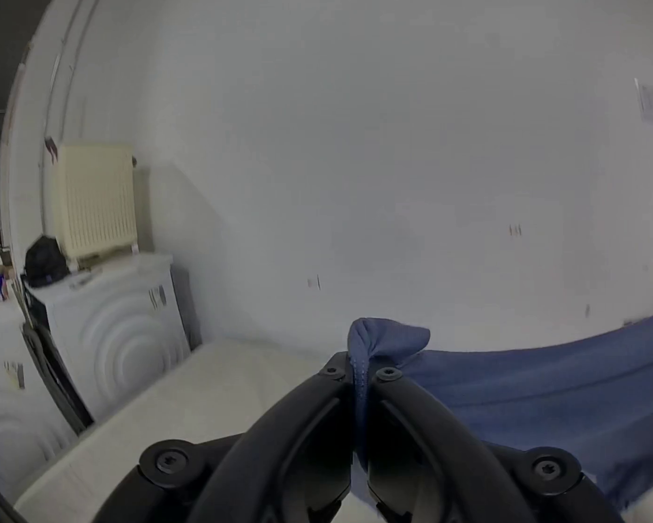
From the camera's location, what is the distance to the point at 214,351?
0.91m

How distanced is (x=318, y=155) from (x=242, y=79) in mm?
453

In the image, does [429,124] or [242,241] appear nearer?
[429,124]

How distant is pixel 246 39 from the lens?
0.77 meters

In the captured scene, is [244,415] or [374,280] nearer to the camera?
[244,415]

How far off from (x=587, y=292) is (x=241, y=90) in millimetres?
1422

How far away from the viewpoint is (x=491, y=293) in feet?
2.34

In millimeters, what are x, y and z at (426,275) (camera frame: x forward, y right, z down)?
(770, 301, 46)

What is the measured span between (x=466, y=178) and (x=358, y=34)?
0.58 meters

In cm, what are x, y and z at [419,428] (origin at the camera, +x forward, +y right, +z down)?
(6.0, 2.3, 4.5)

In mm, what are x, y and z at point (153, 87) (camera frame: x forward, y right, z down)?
(986, -919, -832)

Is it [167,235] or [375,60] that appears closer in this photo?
[375,60]

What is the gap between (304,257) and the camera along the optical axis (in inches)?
35.25

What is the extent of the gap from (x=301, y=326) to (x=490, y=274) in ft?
2.20

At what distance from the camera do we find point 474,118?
603 mm

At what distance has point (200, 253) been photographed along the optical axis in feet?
3.51

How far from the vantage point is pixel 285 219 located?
88.5cm

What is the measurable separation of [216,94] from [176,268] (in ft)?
2.58

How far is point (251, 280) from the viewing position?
1.00 metres

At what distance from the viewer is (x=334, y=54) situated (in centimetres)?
68.5

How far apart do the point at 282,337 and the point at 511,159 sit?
1005mm
